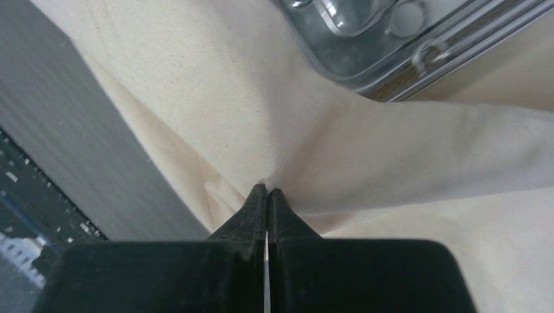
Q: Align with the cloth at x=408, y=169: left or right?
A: For the cloth at x=408, y=169, it's right.
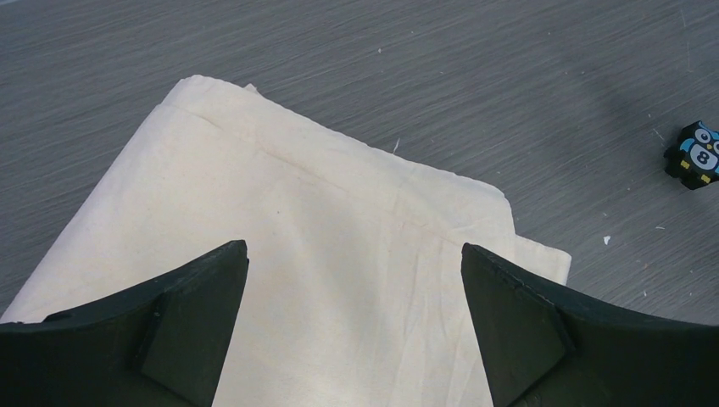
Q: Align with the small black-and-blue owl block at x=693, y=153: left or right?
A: For the small black-and-blue owl block at x=693, y=153, it's right.
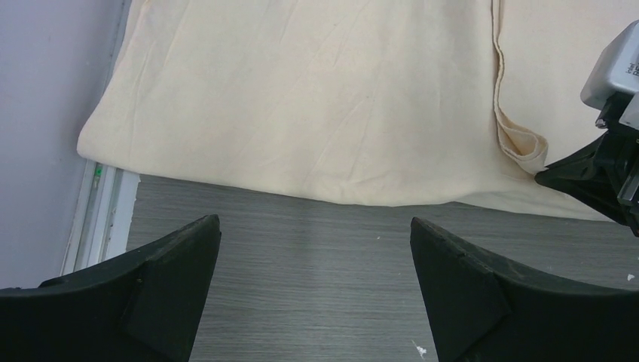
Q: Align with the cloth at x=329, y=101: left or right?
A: For the cloth at x=329, y=101, it's right.
